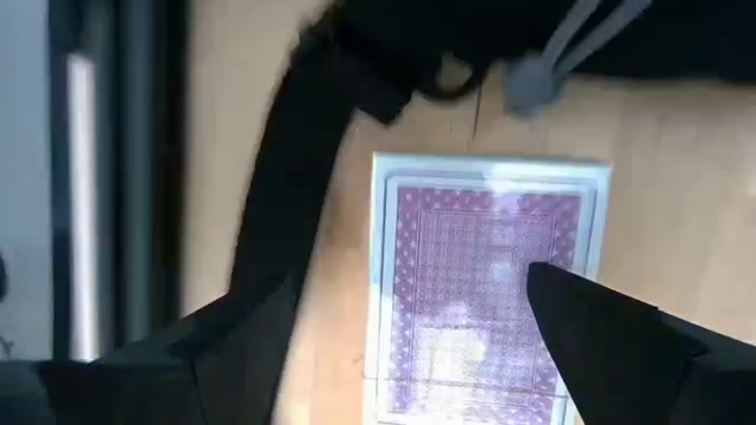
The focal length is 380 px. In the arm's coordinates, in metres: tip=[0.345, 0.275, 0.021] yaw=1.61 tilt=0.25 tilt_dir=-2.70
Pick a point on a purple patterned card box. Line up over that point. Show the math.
Purple patterned card box: at (478, 241)
Spot straight below the gripper: (417, 268)
Gap right in the picture ≈ 0.020 m
Gap up in the picture ≈ 0.009 m
Picture right, in the arm's axes = (cos(yaw), sin(yaw)) = (cos(1.61), sin(1.61)) = (-0.039, 0.999)
Picture up, in the arm's axes = (-sin(yaw), cos(yaw)) = (-0.999, -0.039)
Move = gap right × picture right + gap up × picture up = 0.020 × (-0.039, 0.999) + 0.009 × (-0.999, -0.039) = (-0.010, 0.020) m
Target = tip + move = (0.345, 0.275) + (-0.010, 0.020) = (0.335, 0.295) m
Length of the move = √((-0.010)² + 0.020²) = 0.022 m
Lined up before the move (within 0.02 m)? 0.022 ≥ 0.02, so no
